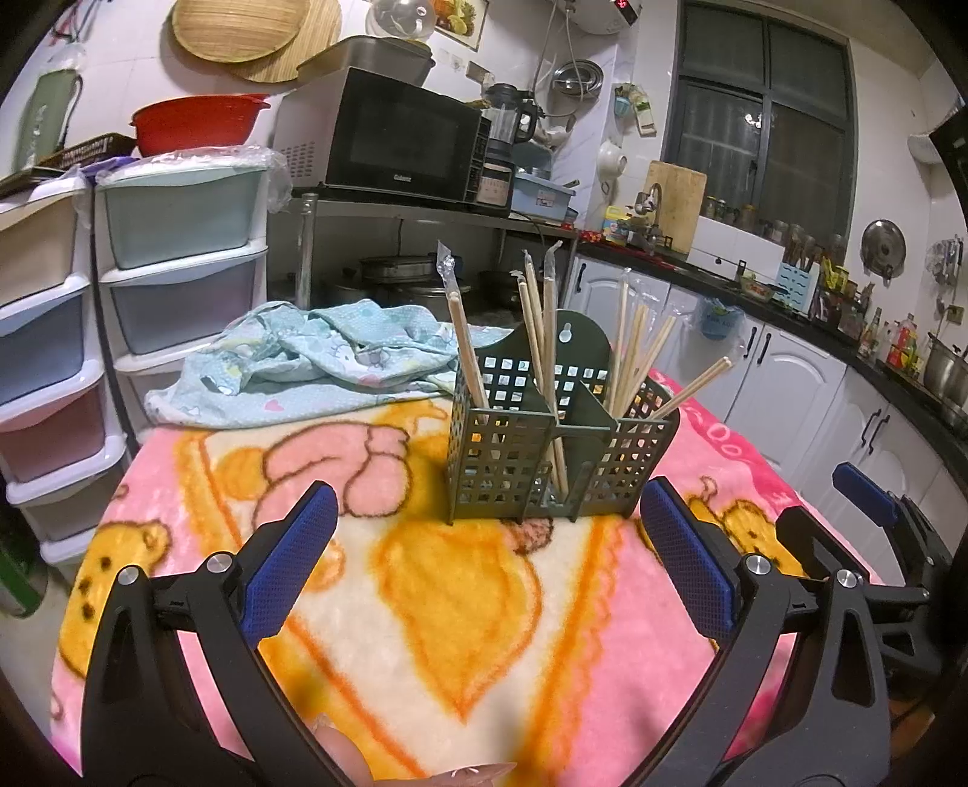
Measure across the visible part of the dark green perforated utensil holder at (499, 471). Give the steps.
True span ≈ 17.5 cm
Edges: (561, 310), (564, 516)
Span in the image = √((564 - 561)² + (516 - 310)²) = 206 px
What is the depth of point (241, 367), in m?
0.396
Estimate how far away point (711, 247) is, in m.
1.559
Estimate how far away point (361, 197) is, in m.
0.677
